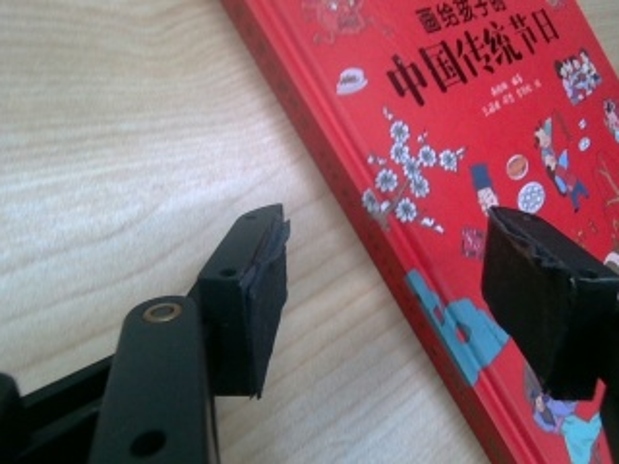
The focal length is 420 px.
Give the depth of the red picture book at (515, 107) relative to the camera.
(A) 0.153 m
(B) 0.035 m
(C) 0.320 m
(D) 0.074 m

(A) 0.153 m

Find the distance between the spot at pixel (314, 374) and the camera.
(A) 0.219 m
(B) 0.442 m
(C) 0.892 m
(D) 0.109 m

(D) 0.109 m

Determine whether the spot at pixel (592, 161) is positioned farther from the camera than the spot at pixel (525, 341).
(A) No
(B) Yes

(B) Yes

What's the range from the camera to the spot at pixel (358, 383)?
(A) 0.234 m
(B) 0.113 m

(B) 0.113 m

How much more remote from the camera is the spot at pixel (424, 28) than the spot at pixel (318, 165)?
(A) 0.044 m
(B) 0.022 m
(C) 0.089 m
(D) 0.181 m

(B) 0.022 m

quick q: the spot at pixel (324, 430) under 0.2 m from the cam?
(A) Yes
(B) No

(A) Yes

